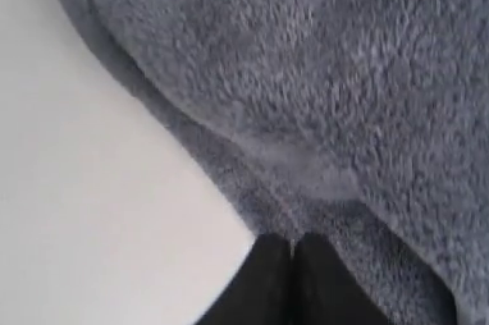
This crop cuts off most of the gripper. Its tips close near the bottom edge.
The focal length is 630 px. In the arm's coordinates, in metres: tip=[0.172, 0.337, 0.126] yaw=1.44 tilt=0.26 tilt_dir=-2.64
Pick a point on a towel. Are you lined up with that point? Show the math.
Towel: at (444, 86)
Spot straight below the gripper: (329, 184)
Offset right in the image: about 0.032 m
Offset up in the image: about 0.041 m
Image right, in the arm's axes = (cos(yaw), sin(yaw)) = (cos(1.44), sin(1.44)) = (0.130, 0.991)
Image up, in the arm's axes = (-sin(yaw), cos(yaw)) = (-0.991, 0.130)
Move = offset right * image right + offset up * image up = 0.032 * (0.130, 0.991) + 0.041 * (-0.991, 0.130) = (-0.036, 0.037) m
New position = tip + move = (0.172, 0.337) + (-0.036, 0.037) = (0.136, 0.374) m
Distance to move = sqrt((-0.036)^2 + 0.037^2) = 0.052 m
Lined up (within 0.02 m)? 0.052 >= 0.02, so no
